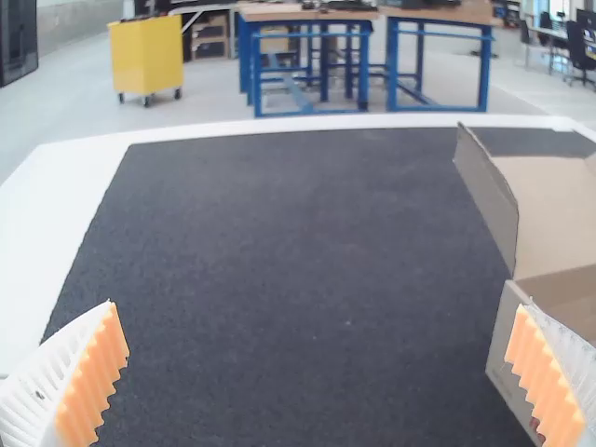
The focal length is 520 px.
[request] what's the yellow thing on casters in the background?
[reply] It's a yellow cart or cabinet on wheels.
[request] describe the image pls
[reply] A gripper with two ribbed orange-and-white fingers is over a mostly empty dark work surface with an open cardboard box on the right, in a workshop-like room.
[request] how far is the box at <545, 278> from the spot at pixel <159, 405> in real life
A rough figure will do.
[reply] 30 cm.
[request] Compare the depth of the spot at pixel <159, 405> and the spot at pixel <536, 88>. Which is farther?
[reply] The spot at pixel <536, 88>.
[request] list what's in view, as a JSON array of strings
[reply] ["gripper fingers", "dark mat or tabletop", "cardboard box", "yellow wheeled cart", "blue-framed workbenches", "chairs"]
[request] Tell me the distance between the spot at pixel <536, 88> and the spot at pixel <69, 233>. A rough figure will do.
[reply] 574 cm.
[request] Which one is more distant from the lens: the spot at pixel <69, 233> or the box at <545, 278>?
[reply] The spot at pixel <69, 233>.
